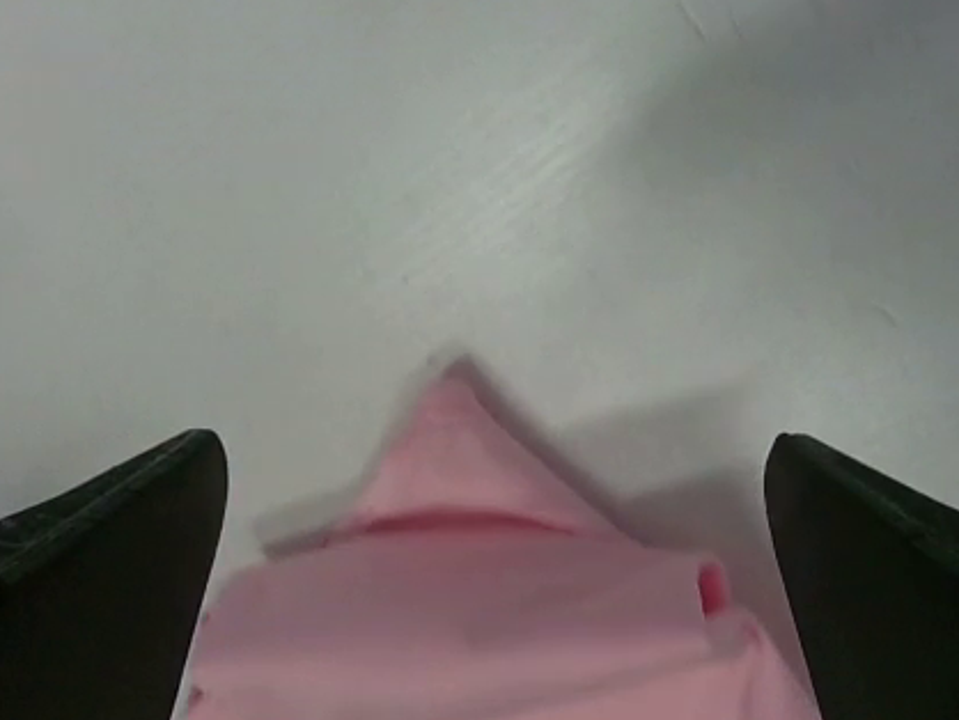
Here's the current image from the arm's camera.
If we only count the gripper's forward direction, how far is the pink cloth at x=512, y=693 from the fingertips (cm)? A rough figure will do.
roughly 1 centimeter

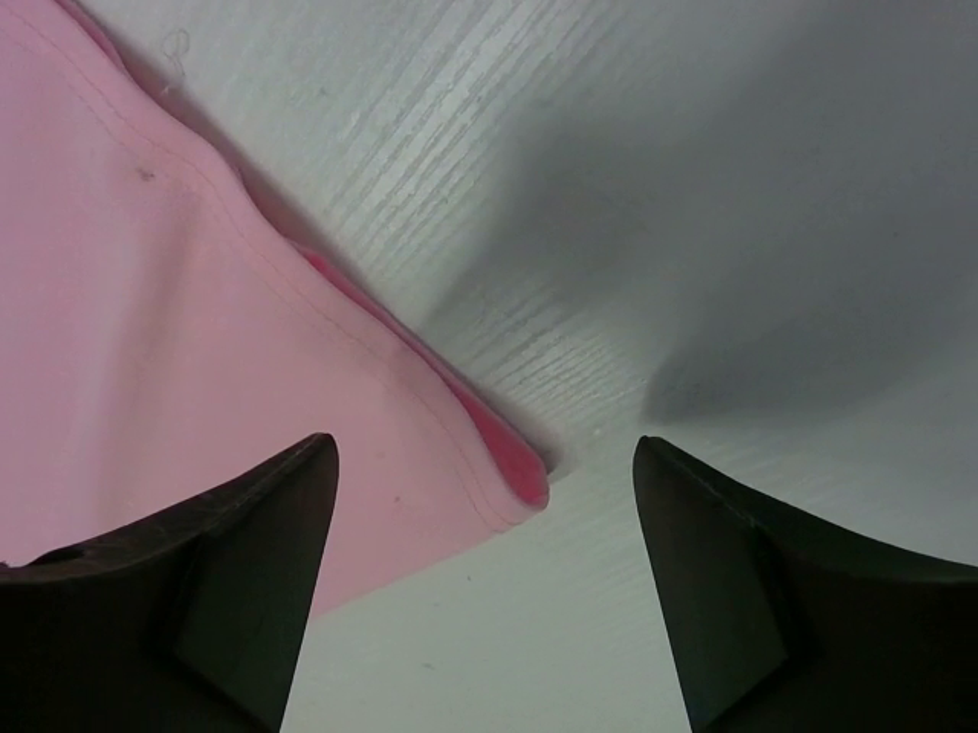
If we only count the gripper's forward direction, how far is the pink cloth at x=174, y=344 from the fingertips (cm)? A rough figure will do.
roughly 4 centimeters

